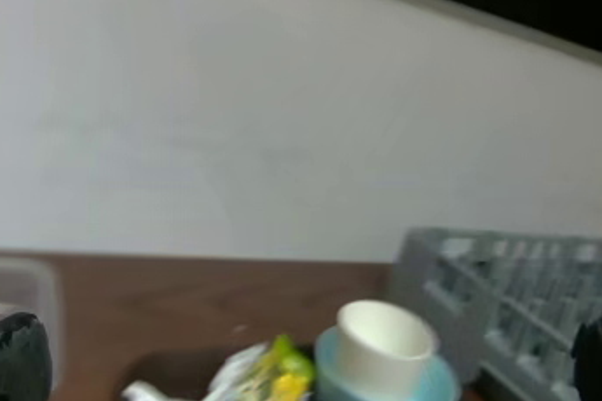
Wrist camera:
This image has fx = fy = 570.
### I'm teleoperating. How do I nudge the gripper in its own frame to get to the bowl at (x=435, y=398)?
right by 97 mm, down by 302 mm and forward by 242 mm

